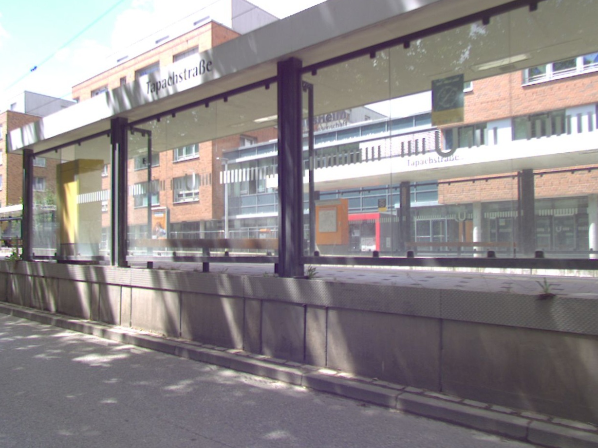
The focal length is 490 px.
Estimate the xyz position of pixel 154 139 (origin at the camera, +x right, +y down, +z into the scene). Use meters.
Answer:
(-2.78, -1.57, 9.15)

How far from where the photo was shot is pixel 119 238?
751 centimetres

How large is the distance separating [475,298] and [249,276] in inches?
114

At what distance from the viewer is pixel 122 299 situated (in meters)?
7.24

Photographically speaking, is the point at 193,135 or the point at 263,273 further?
the point at 193,135

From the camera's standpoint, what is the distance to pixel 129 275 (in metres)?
7.17

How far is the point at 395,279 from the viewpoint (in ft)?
17.6

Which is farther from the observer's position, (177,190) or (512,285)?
(177,190)

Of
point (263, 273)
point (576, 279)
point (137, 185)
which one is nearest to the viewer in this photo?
point (576, 279)

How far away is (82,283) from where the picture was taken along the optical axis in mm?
8028

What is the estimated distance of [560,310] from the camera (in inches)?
143

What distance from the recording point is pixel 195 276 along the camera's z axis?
244 inches

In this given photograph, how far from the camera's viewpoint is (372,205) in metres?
4.86

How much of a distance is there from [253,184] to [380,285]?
2056 millimetres

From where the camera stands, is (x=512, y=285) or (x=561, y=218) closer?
(x=561, y=218)

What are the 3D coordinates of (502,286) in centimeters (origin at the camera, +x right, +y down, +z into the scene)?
(185, 55, 455)

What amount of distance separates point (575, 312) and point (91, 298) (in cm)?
689

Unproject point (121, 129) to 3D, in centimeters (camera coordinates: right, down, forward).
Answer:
(-282, -146, 757)

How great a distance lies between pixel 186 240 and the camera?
668cm

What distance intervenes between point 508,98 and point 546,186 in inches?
29.5

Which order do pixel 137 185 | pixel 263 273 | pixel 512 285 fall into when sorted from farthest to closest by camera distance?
pixel 137 185 > pixel 263 273 > pixel 512 285

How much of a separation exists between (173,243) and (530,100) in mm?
4759

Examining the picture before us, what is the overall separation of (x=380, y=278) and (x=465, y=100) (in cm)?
203
